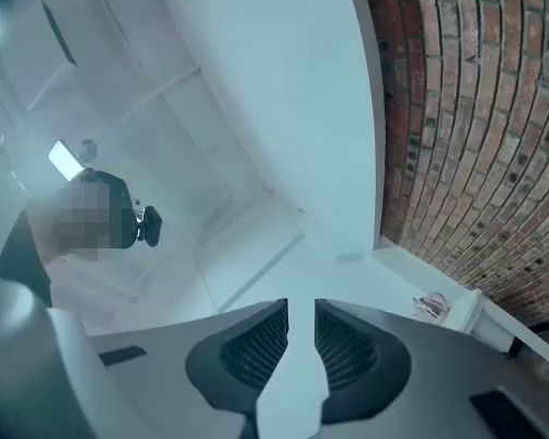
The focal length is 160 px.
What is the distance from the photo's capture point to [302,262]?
5.104 feet

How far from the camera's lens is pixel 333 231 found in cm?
142.1

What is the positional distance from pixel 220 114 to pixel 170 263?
7.108ft

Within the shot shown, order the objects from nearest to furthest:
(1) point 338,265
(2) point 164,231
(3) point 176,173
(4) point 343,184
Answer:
(4) point 343,184
(1) point 338,265
(3) point 176,173
(2) point 164,231

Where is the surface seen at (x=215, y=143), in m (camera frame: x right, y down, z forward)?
(-0.688, -0.851, 1.749)

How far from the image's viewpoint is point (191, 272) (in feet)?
6.81

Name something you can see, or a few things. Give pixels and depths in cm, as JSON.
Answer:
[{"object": "kettle", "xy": [431, 307], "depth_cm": 60.5}]

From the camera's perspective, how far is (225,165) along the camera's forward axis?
1.94m

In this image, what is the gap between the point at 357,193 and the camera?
0.84 meters

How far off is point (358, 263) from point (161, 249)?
249.8 centimetres

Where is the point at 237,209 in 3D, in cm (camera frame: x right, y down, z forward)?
(-54.7, -14.3, 240.1)

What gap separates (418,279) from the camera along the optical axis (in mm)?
854

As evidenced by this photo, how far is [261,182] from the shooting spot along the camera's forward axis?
230.3 cm

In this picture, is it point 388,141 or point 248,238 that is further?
point 248,238

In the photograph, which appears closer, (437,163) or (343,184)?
(437,163)

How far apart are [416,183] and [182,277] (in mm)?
2633

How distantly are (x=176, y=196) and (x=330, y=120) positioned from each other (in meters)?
1.99

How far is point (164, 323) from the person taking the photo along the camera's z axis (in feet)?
5.71
